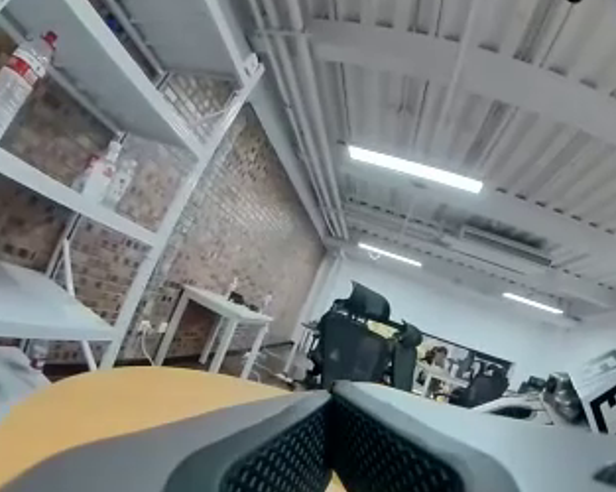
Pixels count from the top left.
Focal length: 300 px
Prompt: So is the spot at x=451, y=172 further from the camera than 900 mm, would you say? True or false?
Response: True.

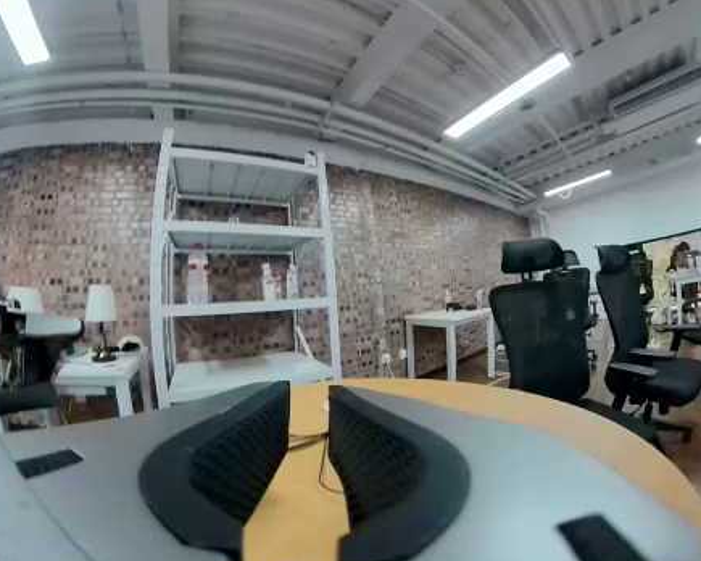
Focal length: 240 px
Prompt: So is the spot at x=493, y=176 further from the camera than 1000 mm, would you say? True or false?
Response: True.

